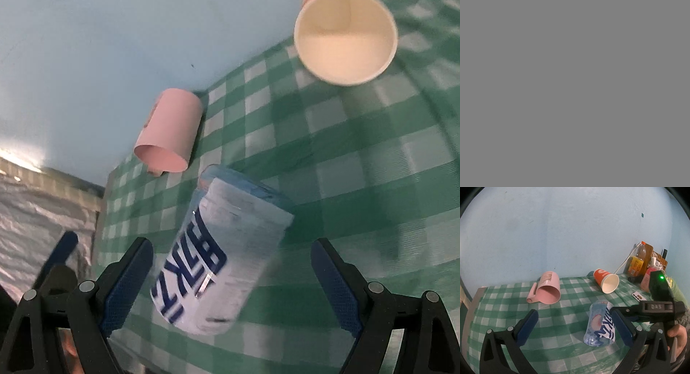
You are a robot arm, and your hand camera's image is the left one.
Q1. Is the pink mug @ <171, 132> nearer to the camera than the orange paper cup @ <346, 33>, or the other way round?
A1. The orange paper cup, it seems.

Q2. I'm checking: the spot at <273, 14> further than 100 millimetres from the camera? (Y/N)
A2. Y.

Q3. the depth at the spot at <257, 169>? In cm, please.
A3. Close to 20.4 centimetres.

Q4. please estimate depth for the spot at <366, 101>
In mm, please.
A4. The spot at <366, 101> sits about 147 millimetres away.

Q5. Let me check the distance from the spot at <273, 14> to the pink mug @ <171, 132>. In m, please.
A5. About 0.203 metres apart.

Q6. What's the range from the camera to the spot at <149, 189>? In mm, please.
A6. The camera is 345 millimetres from the spot at <149, 189>.

